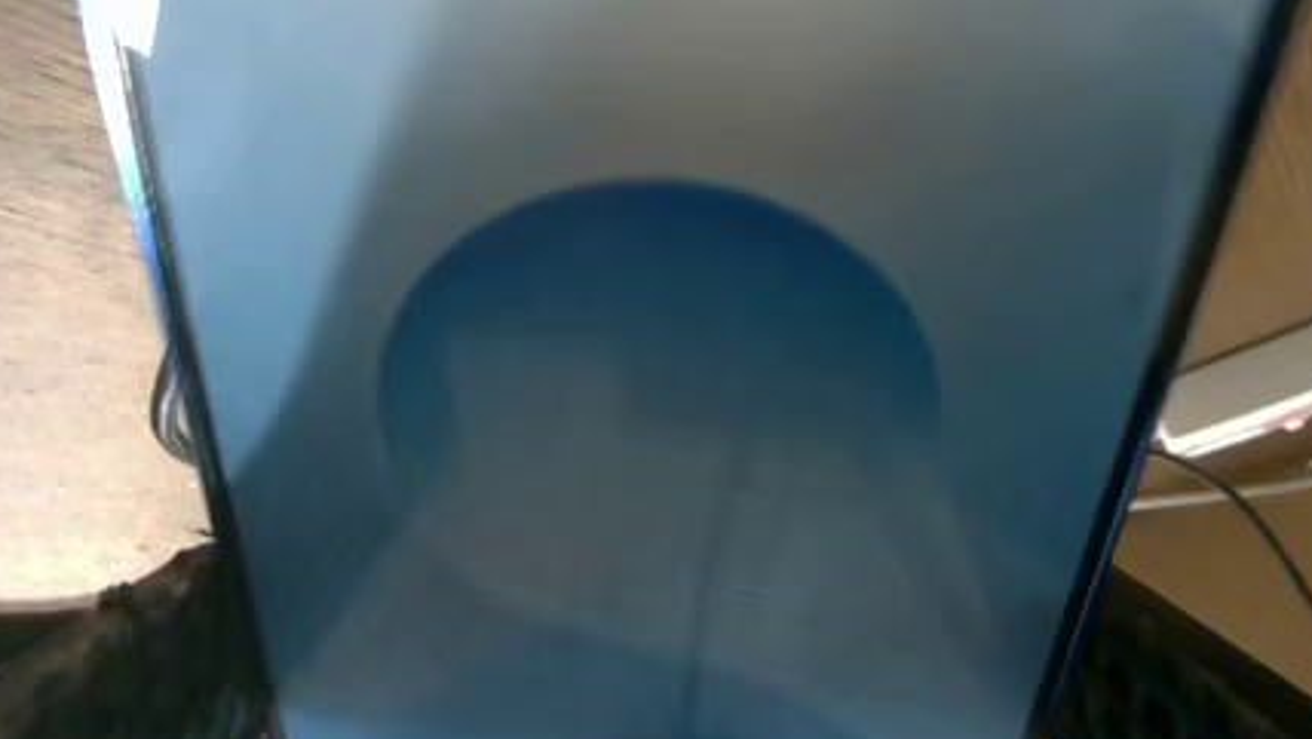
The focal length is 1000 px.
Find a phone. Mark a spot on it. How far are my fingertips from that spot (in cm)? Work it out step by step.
Where the fingertips would meet: pixel (664, 608), depth ≈ 9.5 cm
Phone: pixel (688, 50), depth ≈ 6.6 cm
Forward = object depth - fingertip depth = 6.6 - 9.5 = -2.9 cm
Right of the fingertips ≈ 0.2 cm
Down from the fingertips ≈ -4.7 cm
Straight-line distance = sqrt(forward^2 + right^2 + down^2) = sqrt((-2.9)^2 + 0.2^2 + (-4.7)^2) = 5.5 cm
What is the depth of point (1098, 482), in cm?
8.0
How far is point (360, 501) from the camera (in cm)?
8.5
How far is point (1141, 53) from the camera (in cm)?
6.4
